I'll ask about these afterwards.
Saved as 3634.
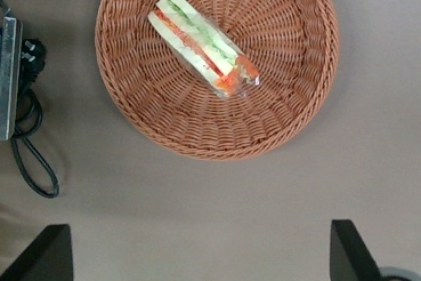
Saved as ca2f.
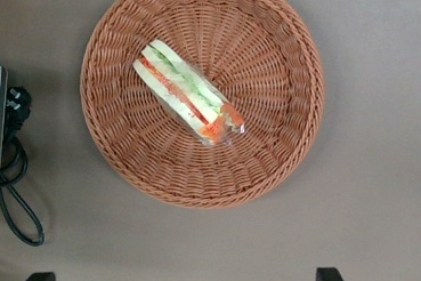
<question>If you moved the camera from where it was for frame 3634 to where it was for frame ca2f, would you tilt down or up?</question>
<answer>Up</answer>
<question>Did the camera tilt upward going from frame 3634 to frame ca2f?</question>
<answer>Yes</answer>
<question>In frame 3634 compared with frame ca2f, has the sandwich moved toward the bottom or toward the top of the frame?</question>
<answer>Toward the top</answer>
